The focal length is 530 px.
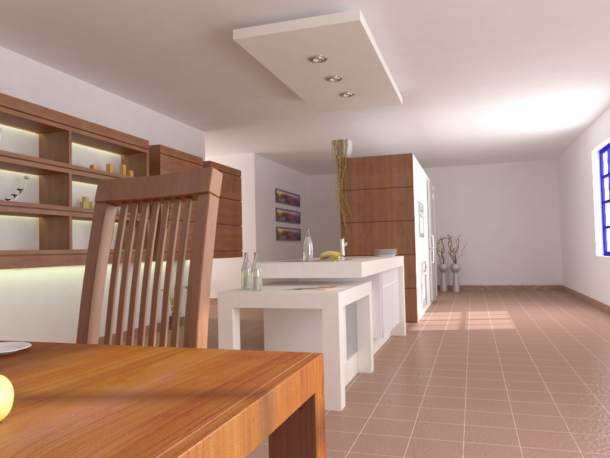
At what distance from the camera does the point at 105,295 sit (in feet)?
16.7

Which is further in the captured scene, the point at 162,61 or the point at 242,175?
the point at 242,175

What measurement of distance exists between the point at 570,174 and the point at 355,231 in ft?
15.1

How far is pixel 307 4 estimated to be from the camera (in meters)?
3.48

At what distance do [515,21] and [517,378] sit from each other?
251 centimetres

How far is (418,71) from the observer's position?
4874 mm

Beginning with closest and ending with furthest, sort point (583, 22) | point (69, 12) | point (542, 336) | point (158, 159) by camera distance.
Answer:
point (69, 12), point (583, 22), point (542, 336), point (158, 159)

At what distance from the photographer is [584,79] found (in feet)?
17.1

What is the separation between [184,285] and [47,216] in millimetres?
2579

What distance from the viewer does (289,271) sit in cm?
351

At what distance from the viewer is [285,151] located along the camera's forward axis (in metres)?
8.70

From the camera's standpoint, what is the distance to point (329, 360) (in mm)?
2916

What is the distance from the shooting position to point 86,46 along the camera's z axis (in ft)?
13.5

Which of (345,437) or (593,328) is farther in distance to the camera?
(593,328)

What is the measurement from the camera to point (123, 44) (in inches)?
160

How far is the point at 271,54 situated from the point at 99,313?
10.4 ft

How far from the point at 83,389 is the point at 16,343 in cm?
35

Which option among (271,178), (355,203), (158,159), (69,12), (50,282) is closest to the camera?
(69,12)

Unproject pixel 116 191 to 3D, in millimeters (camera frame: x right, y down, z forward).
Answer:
(-429, -85, 1201)

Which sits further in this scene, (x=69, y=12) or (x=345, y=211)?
(x=345, y=211)

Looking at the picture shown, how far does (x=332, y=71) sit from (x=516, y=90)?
7.54 feet

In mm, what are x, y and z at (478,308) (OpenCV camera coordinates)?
(2456, 1120, 7498)

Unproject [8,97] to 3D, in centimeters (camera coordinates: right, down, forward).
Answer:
(-205, -91, 366)
